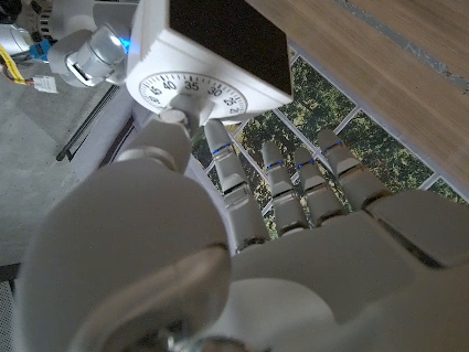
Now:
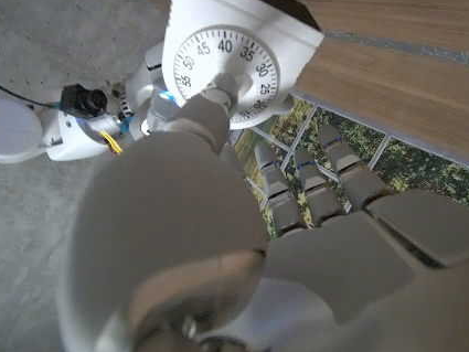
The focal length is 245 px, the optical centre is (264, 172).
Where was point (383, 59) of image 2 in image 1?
[371, 37]
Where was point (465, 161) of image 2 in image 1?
[415, 149]
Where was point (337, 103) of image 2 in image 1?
[318, 59]
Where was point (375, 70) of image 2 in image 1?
[361, 44]
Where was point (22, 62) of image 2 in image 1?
out of view
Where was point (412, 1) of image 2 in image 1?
out of view
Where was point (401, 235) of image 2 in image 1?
on the gripper
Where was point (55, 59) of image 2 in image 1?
out of view
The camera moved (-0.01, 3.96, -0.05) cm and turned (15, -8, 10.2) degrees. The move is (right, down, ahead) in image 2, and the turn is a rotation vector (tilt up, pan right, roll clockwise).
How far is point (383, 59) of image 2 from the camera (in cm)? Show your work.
In image 1: (371, 37)
Lens distortion: small, but non-square pixels can throw off triangulation
Depth by eye ≈ 32.9 cm
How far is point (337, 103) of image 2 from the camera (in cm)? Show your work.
In image 1: (318, 59)
Lens distortion: small, but non-square pixels can throw off triangulation
Depth by eye ≈ 57.8 cm
